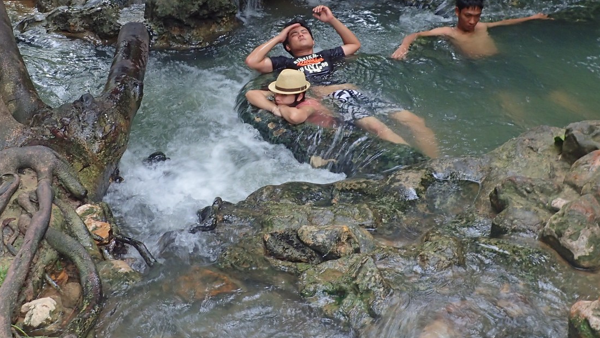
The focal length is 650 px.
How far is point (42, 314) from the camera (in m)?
2.768
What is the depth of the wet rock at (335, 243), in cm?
329.5
